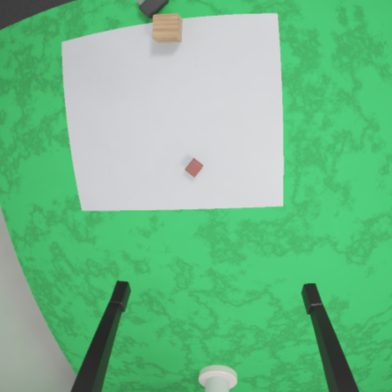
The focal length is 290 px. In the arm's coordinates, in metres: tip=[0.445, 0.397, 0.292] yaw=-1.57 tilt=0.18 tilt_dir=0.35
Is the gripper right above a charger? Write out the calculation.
Charger: pixel (152, 2)
Spot straight below the gripper: (229, 163)
Error right in the image ≈ -0.116 m
Error up in the image ≈ 0.240 m
Image right, in the arm's axes = (cos(yaw), sin(yaw)) = (cos(-1.57), sin(-1.57)) = (0.001, -1.000)
Image up, in the arm's axes = (-sin(yaw), cos(yaw)) = (1.000, 0.001)
Move = error right × image right + error up × image up = -0.116 × (0.001, -1.000) + 0.240 × (1.000, 0.001) = (0.240, 0.116) m
Goal = tip + move = (0.445, 0.397) + (0.240, 0.116) = (0.685, 0.513) m
Length of the move = √(0.240² + 0.116²) = 0.267 m
Lined up (within 0.02 m)? 0.267 ≥ 0.02, so no
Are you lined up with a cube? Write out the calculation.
Cube: pixel (193, 167)
Spot straight below the gripper: (229, 163)
Error right in the image ≈ -0.052 m
Error up in the image ≈ -0.002 m
Image right, in the arm's axes = (cos(yaw), sin(yaw)) = (cos(-1.57), sin(-1.57)) = (0.001, -1.000)
Image up, in the arm's axes = (-sin(yaw), cos(yaw)) = (1.000, 0.001)
Move = error right × image right + error up × image up = -0.052 × (0.001, -1.000) + (-0.002) × (1.000, 0.001) = (-0.002, 0.052) m
Goal = tip + move = (0.445, 0.397) + (-0.002, 0.052) = (0.443, 0.449) m
Length of the move = √((-0.002)² + 0.052²) = 0.052 m
Lined up (within 0.02 m)? 0.052 ≥ 0.02, so no
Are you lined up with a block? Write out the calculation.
Block: pixel (167, 28)
Spot straight below the gripper: (229, 163)
Error right in the image ≈ -0.087 m
Error up in the image ≈ 0.194 m
Image right, in the arm's axes = (cos(yaw), sin(yaw)) = (cos(-1.57), sin(-1.57)) = (0.001, -1.000)
Image up, in the arm's axes = (-sin(yaw), cos(yaw)) = (1.000, 0.001)
Move = error right × image right + error up × image up = -0.087 × (0.001, -1.000) + 0.194 × (1.000, 0.001) = (0.194, 0.087) m
Goal = tip + move = (0.445, 0.397) + (0.194, 0.087) = (0.639, 0.484) m
Length of the move = √(0.194² + 0.087²) = 0.213 m
Lined up (within 0.02 m)? 0.213 ≥ 0.02, so no
